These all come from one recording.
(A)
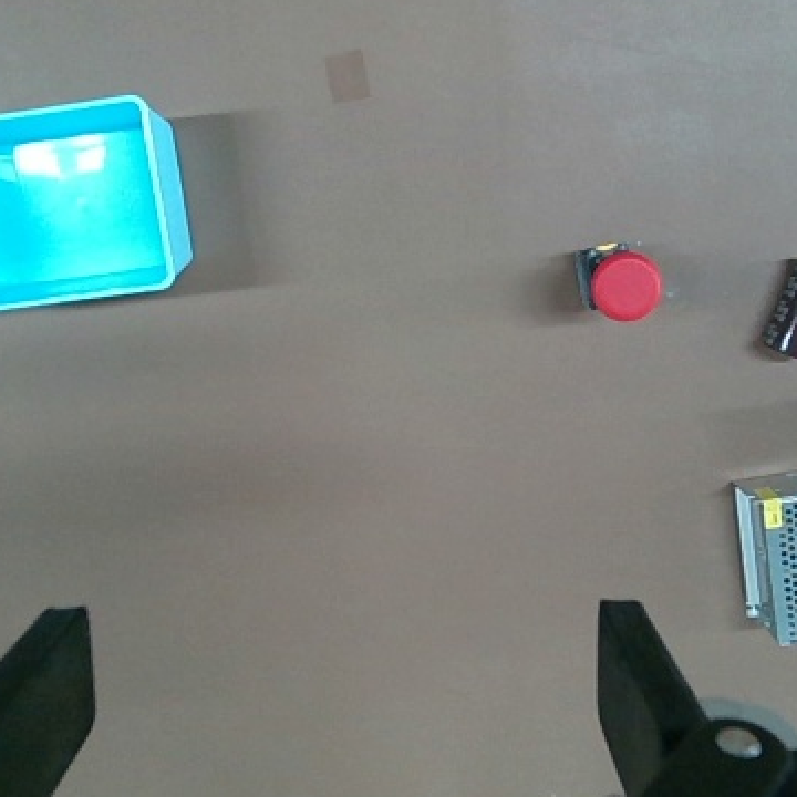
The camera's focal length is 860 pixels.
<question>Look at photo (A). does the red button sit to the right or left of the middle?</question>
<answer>right</answer>
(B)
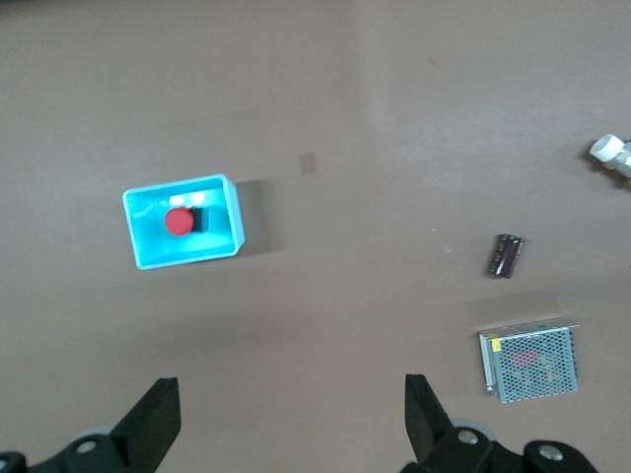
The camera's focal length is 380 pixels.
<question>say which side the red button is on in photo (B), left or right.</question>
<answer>left</answer>
